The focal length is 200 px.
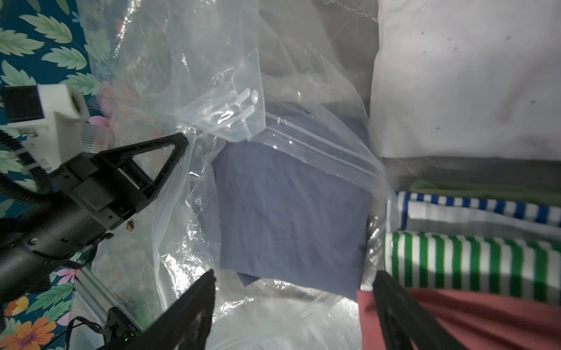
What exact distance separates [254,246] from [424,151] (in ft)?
0.581

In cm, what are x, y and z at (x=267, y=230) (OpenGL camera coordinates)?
(-1.8, -5.5, -19.7)

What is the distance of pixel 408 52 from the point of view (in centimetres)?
17.1

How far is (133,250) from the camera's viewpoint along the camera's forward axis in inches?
15.73

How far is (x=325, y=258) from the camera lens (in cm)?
17.7

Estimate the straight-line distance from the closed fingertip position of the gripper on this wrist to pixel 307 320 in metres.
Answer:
0.164

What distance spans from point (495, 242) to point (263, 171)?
0.171 metres

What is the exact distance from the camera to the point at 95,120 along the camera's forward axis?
1.616ft

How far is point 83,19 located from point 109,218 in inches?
23.16

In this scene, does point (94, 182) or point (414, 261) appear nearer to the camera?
point (414, 261)

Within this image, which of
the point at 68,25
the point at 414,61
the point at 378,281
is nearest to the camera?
the point at 378,281

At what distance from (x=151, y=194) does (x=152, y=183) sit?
11 mm

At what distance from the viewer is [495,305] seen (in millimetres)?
108

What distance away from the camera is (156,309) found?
0.348 m

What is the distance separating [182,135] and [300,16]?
0.199 metres

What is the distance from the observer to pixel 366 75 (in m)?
0.203

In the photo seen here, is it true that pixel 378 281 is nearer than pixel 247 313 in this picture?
Yes

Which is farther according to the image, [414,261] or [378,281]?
[414,261]

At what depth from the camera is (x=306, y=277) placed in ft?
0.605

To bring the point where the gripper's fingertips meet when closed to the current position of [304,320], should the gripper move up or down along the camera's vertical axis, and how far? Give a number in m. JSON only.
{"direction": "down", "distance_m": 0.107}

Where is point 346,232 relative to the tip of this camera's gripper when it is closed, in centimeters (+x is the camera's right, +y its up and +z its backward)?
(5.3, 0.1, -7.9)

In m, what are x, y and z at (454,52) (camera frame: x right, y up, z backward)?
(0.131, 0.087, -0.152)

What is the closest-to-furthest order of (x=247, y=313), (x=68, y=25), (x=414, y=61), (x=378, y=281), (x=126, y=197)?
(x=378, y=281)
(x=414, y=61)
(x=126, y=197)
(x=247, y=313)
(x=68, y=25)

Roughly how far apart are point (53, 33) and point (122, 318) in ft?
1.963

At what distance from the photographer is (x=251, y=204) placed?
0.665 ft

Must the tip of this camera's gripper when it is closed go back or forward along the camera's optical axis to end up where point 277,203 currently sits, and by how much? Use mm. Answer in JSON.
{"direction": "forward", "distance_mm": 96}

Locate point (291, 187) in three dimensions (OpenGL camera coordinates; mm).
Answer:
(5, -14, -185)
